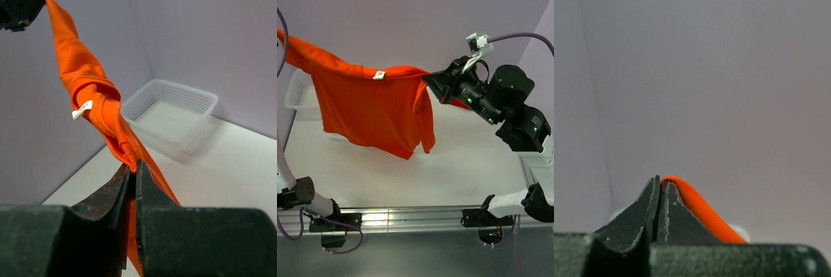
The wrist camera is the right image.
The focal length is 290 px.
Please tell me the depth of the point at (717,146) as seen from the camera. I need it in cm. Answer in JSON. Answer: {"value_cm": 57.1}
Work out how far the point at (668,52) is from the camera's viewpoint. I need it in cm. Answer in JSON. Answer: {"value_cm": 48.7}
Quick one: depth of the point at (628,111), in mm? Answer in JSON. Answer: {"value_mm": 563}
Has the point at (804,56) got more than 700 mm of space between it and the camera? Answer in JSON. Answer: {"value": false}
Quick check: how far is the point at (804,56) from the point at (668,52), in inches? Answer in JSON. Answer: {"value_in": 8.3}
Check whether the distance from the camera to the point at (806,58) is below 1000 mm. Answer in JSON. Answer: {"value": true}
